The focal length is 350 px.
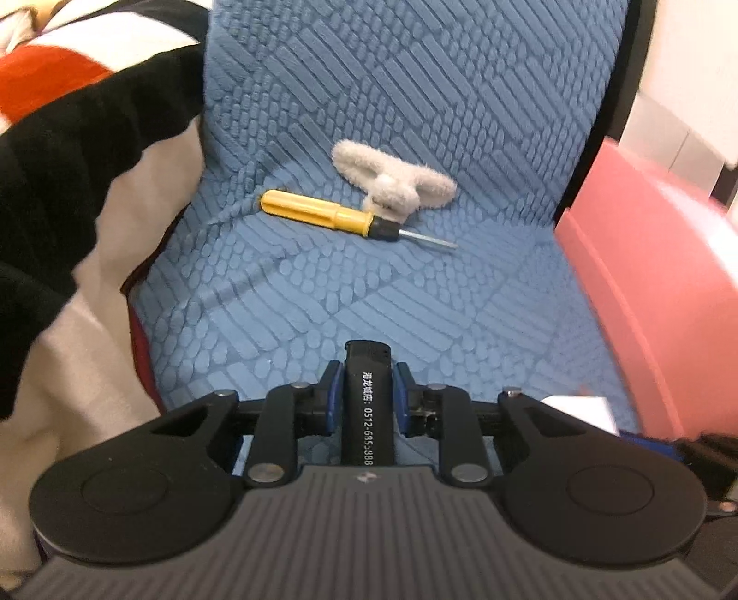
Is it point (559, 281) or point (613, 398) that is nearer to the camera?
point (613, 398)

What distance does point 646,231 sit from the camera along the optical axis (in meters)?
0.210

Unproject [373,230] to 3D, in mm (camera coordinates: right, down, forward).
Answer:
(4, -46, 272)

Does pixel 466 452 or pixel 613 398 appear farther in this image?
pixel 613 398

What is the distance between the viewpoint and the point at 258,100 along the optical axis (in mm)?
259

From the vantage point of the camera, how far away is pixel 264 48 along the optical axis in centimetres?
23.0

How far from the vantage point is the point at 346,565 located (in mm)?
39

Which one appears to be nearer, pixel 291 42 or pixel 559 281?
pixel 291 42

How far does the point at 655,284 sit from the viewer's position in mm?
201

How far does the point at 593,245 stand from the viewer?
0.278 metres

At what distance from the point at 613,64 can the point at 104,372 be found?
0.435 m

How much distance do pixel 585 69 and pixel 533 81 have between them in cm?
6.0

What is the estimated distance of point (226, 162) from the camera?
11.15 inches

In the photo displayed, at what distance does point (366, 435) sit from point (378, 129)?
0.844 ft

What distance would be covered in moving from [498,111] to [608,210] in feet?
0.443

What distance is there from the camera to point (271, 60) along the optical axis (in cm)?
23.9

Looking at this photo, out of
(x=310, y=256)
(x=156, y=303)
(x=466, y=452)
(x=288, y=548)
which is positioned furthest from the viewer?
(x=310, y=256)

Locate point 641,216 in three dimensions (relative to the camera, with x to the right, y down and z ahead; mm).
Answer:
(225, -60, 215)

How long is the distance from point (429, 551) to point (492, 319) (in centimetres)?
22.0

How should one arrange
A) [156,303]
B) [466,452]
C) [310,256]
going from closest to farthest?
[466,452] < [156,303] < [310,256]

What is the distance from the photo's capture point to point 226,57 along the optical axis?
22.9 centimetres

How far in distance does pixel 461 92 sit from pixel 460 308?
186 millimetres

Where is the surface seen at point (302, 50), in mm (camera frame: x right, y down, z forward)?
(-55, -199, 236)
